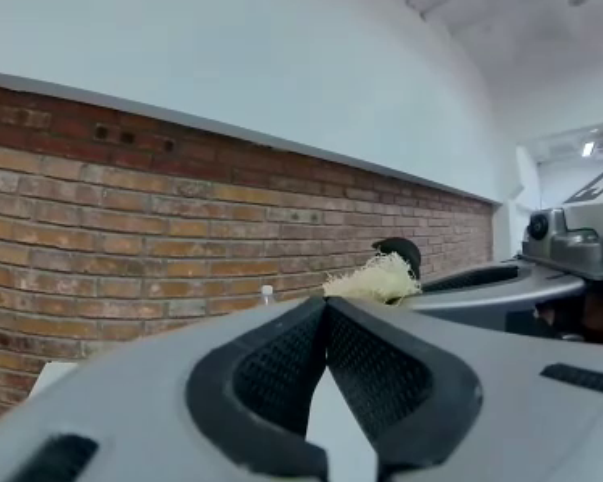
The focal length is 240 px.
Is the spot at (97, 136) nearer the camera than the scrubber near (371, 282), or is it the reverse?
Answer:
the scrubber near (371, 282)
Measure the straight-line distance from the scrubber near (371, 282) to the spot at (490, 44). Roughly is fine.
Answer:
about 308 centimetres
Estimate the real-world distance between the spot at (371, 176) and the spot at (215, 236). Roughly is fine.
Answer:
about 76 centimetres
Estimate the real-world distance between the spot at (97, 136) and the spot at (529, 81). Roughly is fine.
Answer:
about 345 centimetres
